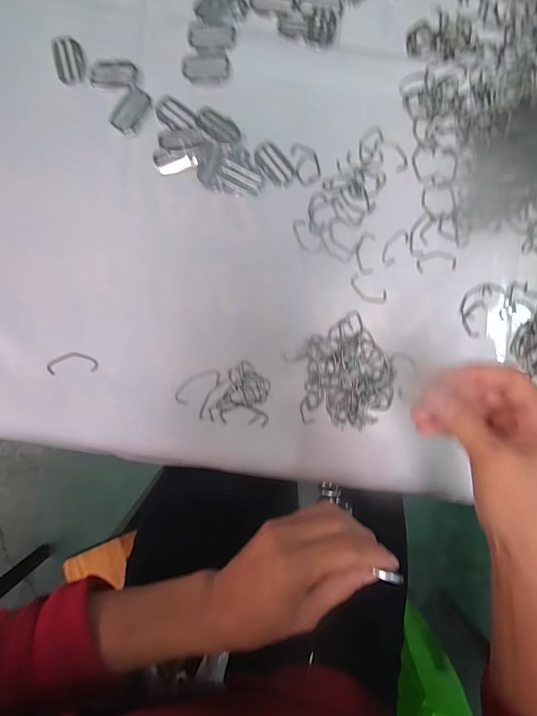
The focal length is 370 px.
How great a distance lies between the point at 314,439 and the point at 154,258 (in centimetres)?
23.2

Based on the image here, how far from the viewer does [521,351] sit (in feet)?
1.186

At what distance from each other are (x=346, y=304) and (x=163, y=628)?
0.296m

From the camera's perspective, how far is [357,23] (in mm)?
373

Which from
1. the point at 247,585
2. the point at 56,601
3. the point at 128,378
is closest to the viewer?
the point at 247,585

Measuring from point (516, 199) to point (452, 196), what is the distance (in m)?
0.063

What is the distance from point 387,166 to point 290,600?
380 mm

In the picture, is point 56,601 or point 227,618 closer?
point 227,618

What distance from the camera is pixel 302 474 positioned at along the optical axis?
346mm

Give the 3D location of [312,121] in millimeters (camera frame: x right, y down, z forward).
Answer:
(44, -233, 367)

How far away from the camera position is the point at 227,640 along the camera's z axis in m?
0.237

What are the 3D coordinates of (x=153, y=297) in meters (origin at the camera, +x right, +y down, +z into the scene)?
(-0.111, -0.059, 0.361)

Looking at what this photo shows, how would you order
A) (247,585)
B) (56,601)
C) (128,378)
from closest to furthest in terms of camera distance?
(247,585) → (56,601) → (128,378)

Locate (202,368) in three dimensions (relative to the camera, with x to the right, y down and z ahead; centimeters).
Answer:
(-6.2, 1.0, 35.3)

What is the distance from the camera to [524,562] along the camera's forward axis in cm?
21.4

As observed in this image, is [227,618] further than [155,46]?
No

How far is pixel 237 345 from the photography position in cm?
35.6

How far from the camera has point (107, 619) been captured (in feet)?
0.834

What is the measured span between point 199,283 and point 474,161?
11.75 inches

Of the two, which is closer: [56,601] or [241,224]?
[56,601]

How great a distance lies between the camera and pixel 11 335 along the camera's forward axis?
0.347 metres

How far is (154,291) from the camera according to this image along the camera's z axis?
361 millimetres

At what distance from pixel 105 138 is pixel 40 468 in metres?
1.016
